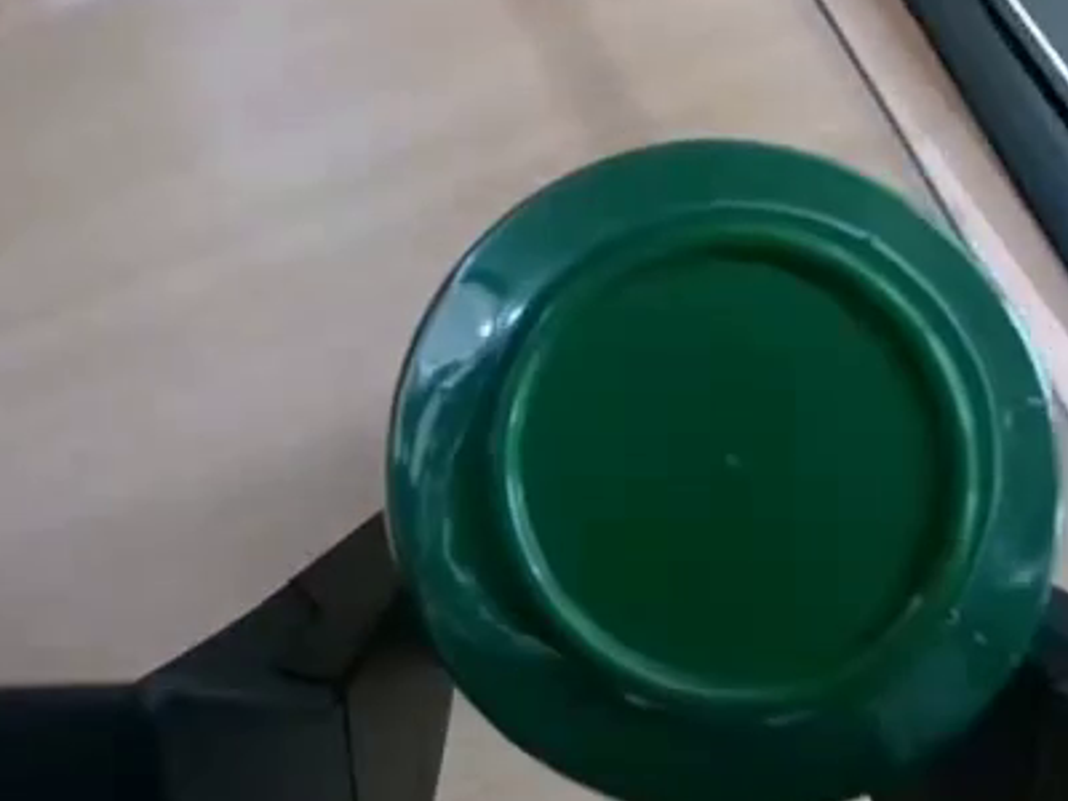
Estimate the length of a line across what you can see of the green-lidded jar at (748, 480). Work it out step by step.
Physical size ≈ 4.9 cm
Edge pixels: (385, 480), (1061, 480)
Size in pixels = 1061 − 385 = 676 px
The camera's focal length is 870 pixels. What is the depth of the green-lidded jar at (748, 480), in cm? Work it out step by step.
Distance = focal length × physical size / size in pixels = 870 × 4.9 / 676 = 6.3 cm
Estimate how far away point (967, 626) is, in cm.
6.1
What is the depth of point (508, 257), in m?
0.066
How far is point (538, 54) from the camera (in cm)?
17.3
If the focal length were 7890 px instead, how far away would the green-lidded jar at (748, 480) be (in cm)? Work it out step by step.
Distance = focal length × physical size / size in pixels = 7890 × 4.9 / 676 = 57.2 cm
